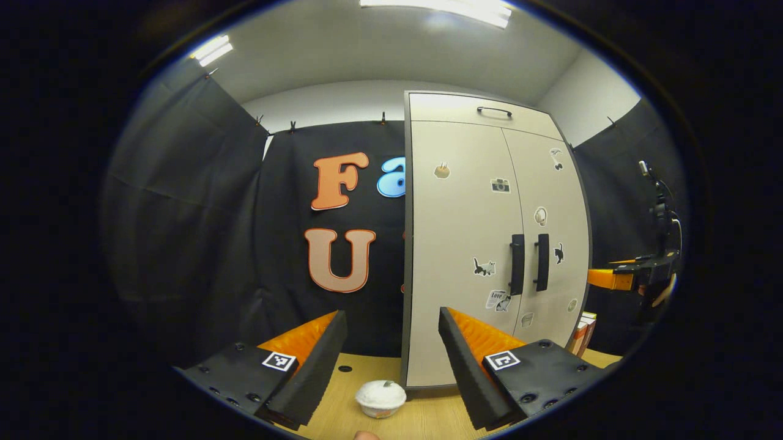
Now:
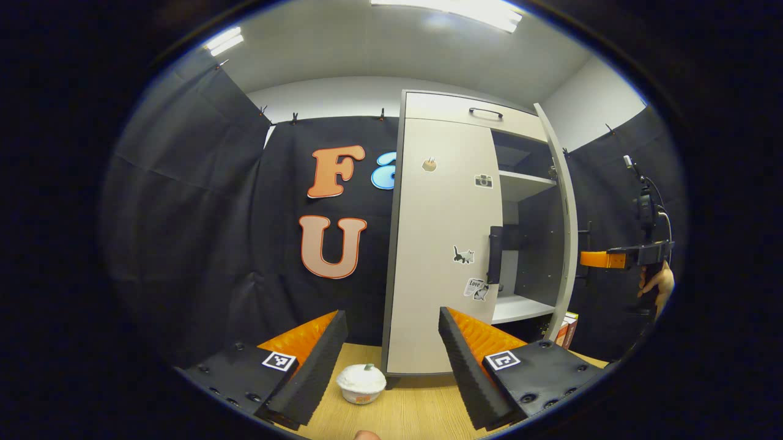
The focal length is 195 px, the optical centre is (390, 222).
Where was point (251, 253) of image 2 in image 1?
[257, 269]
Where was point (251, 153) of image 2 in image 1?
[250, 165]
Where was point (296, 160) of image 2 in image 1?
[297, 171]
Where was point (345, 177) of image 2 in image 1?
[349, 187]
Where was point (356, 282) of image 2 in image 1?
[369, 296]
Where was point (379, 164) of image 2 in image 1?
[384, 171]
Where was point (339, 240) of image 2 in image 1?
[348, 253]
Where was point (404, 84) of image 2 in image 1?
[403, 86]
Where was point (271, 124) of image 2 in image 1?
[269, 134]
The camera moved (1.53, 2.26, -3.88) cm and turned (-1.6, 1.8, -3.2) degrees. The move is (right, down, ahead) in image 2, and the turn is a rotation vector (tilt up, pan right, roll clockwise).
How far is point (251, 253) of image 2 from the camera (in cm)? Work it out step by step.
In image 1: (257, 269)
Lens distortion: too large to triangulate
Depth: about 77.1 cm
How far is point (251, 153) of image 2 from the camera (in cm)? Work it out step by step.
In image 1: (250, 165)
Lens distortion: too large to triangulate
Depth: about 77.6 cm
